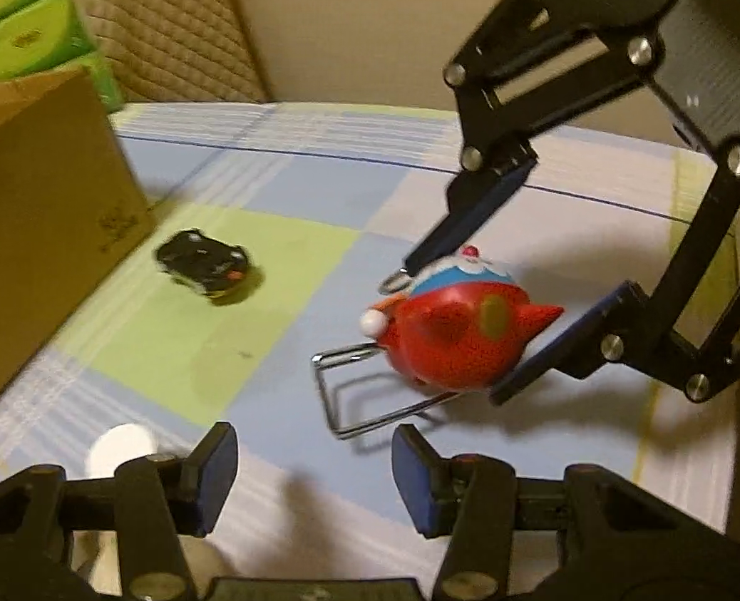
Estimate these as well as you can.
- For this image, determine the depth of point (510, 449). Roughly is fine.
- about 8 inches
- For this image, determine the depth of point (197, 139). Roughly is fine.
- about 18 inches
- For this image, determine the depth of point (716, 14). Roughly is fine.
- about 4 inches
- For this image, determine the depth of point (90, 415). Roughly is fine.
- about 9 inches
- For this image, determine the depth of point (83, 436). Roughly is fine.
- about 9 inches
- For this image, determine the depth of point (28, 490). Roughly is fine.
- about 3 inches
